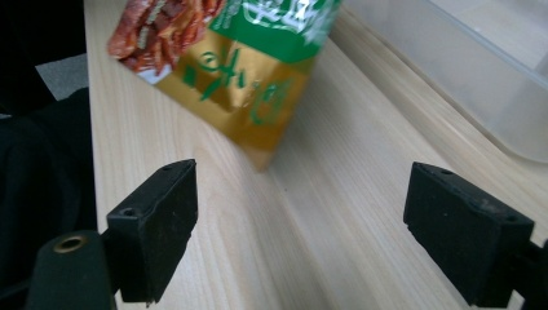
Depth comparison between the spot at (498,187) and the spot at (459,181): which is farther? The spot at (498,187).
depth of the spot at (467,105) 16.4 cm.
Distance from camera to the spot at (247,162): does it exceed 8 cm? Yes.
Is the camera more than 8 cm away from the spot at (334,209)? Yes.
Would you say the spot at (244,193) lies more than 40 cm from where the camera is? No.
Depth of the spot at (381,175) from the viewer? 15.9 cm.
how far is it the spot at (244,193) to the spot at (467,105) 14.1 cm.
